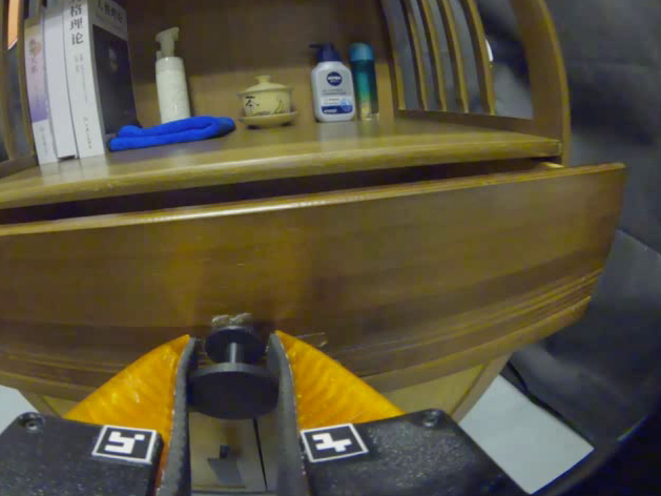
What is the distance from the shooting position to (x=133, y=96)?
0.406 meters

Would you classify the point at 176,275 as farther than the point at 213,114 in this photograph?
No

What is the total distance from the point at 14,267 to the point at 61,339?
0.058 metres

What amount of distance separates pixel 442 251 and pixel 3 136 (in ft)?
1.438

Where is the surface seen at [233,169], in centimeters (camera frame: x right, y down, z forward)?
(-5.0, -4.7, 16.9)

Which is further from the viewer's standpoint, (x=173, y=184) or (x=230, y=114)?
(x=230, y=114)

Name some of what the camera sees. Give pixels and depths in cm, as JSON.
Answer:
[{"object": "knob", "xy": [233, 374], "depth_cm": 11.1}, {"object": "blue cloth", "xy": [170, 132], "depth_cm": 33.2}, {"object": "drawer", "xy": [249, 264], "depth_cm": 14.8}, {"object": "counter", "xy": [239, 159], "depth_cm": 18.1}, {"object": "white pump bottle", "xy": [171, 81], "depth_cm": 37.8}, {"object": "small lidded cup", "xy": [266, 100], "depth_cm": 39.7}]

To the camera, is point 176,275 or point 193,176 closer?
point 176,275

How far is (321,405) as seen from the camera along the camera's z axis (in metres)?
0.101

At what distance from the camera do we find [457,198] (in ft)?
0.518

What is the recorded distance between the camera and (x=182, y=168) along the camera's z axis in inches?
6.55

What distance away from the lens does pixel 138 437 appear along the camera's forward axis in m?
0.061

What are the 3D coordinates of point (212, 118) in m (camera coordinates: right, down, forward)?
(-0.135, -0.177, 0.357)

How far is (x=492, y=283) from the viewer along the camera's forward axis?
0.629ft

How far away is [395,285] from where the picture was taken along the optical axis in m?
0.173

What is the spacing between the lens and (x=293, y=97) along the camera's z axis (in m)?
0.471

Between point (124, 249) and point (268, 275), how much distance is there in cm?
6.8

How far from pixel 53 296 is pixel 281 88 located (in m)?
0.387
